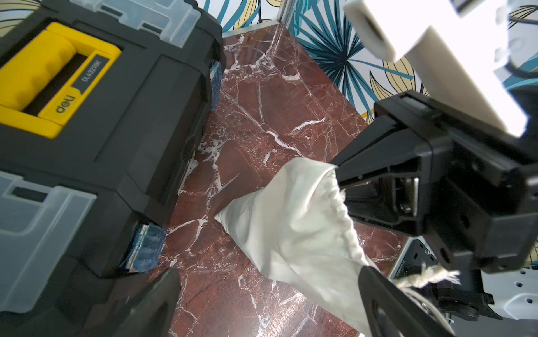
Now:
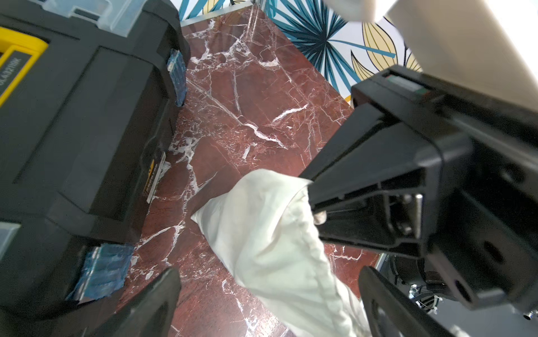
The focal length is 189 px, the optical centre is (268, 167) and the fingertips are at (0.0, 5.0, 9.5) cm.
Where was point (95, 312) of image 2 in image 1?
[137, 284]
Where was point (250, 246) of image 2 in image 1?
[288, 216]
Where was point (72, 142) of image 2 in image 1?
[137, 132]
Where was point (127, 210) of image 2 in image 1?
[168, 197]
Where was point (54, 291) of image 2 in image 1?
[114, 256]
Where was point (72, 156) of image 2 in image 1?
[136, 143]
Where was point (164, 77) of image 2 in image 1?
[207, 83]
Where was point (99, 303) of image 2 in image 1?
[140, 276]
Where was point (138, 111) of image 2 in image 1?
[185, 111]
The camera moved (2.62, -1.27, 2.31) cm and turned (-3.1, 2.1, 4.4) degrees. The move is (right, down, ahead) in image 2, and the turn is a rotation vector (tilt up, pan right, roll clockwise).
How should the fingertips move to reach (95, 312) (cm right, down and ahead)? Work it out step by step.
Same point in image 1: (137, 284)
Lens distortion: small
Without the rotation = (137, 284) rotated by (3.1, -2.1, -4.4) degrees = (140, 283)
Shift in x = 140 − 95 = 45 px
Pixels from centre = 140 − 268 = -128 px
Depth = (focal length × move right − pixels from centre × move ahead) / shift = (189 × 2.62 − (-128) × 2.31) / 45 = (495.18 − (-295.68)) / 45 = 790.86 / 45 = 17.6 cm
Right of the camera ≈ -16.2 cm
Down from the camera ≈ 12.7 cm
From the fingertips = (right, down, depth) − fingertips = (-16.2, 12.7, 17.6) − (0.0, 5.0, 9.5) = (-16.2, 7.7, 8.1) cm
Between the fingers? no
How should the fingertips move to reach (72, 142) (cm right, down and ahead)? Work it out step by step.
Same point in image 1: (137, 132)
Lens distortion: small
Without the rotation = (137, 132) rotated by (3.1, -2.1, -4.4) degrees = (122, 131)
Shift in x = 122 − 72 = 50 px
Pixels from centre = 122 − 268 = -146 px
Depth = (focal length × move right − pixels from centre × move ahead) / shift = (189 × 2.62 − (-146) × 2.31) / 50 = (495.18 − (-337.26)) / 50 = 832.44 / 50 = 16.6 cm
Right of the camera = (x − centre x) × depth / focal length = (72 − 268) × 16.6 / 189 = -17.2 cm
Down from the camera = (y − centre y) × depth / focal length = (142 − 167) × 16.6 / 189 = -2.2 cm
From the fingertips = (right, down, depth) − fingertips = (-17.2, -2.2, 16.6) − (0.0, 5.0, 9.5) = (-17.2, -7.2, 7.1) cm
Between the fingers? no
